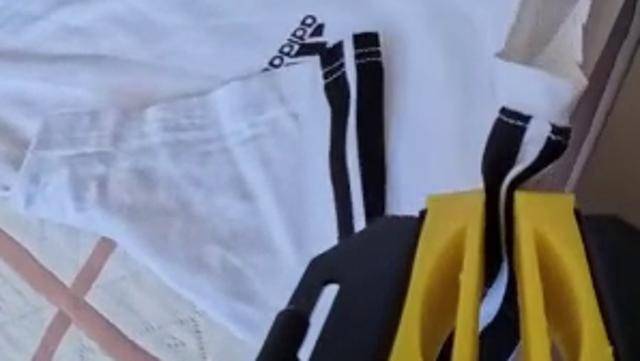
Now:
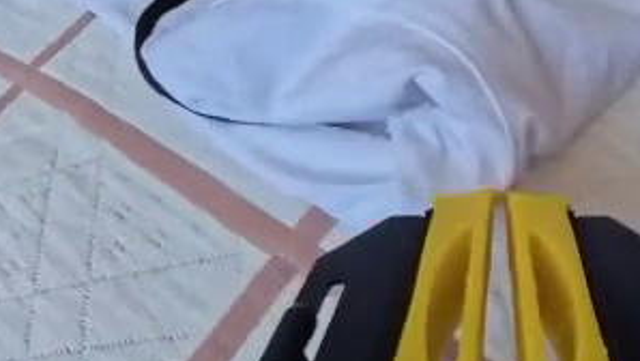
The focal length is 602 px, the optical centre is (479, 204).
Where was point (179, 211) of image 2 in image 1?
[9, 281]
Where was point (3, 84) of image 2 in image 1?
out of view
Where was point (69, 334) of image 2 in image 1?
out of view
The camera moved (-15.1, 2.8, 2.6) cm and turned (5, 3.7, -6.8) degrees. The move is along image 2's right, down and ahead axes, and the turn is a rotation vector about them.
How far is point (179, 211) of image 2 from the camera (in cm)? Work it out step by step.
Same point in image 1: (9, 281)
Lens distortion: too large to triangulate
Estimated depth ≈ 20.9 cm
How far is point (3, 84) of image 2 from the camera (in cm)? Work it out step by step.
Same point in image 1: out of view, so can't triangulate
Estimated depth ≈ 25.1 cm
